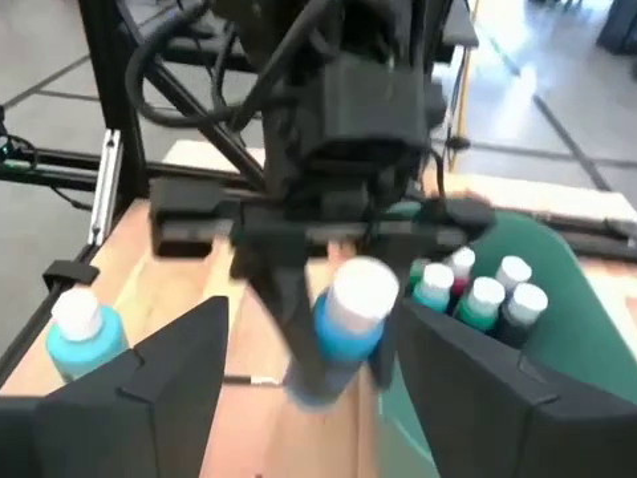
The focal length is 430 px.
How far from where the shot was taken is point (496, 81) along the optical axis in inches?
143.33

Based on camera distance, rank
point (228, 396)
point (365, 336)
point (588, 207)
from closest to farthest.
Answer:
point (365, 336) < point (228, 396) < point (588, 207)

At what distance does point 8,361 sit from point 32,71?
332.6 cm

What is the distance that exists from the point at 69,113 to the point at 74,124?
0.16 m

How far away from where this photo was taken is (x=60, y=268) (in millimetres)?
481

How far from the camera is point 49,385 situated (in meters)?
0.38

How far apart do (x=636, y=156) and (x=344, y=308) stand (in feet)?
10.83

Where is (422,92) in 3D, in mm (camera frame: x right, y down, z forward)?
(44, -62, 187)

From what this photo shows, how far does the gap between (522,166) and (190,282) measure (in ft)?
8.26

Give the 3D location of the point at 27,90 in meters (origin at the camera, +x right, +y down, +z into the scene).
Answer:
(-1.934, -0.985, 2.678)

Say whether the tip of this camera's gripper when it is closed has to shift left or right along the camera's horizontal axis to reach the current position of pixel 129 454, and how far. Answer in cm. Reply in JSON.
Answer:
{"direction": "left", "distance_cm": 2.3}

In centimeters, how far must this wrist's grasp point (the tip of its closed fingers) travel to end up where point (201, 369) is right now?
3.9

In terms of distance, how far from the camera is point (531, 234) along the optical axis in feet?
1.47

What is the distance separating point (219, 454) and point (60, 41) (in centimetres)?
410.1

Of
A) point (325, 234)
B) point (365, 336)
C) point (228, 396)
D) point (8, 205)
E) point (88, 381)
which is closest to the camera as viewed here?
point (88, 381)

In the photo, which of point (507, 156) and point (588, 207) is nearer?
point (588, 207)

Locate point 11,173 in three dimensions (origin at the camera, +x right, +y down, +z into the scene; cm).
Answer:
(-46.2, -9.9, 60.4)

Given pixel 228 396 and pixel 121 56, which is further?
pixel 121 56

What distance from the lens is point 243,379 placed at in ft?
1.35

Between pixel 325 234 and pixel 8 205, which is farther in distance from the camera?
pixel 8 205

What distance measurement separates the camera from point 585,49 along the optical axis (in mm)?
4466

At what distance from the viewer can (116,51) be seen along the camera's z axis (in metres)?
0.48

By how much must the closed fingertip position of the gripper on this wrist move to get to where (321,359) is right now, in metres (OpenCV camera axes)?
(0.001, 0.037, 0.092)

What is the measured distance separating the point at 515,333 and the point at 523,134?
9.404ft

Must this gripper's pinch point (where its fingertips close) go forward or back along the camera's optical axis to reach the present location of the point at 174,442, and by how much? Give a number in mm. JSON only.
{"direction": "back", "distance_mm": 44}

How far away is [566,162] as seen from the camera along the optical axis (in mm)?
2676

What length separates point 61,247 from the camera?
1.64m
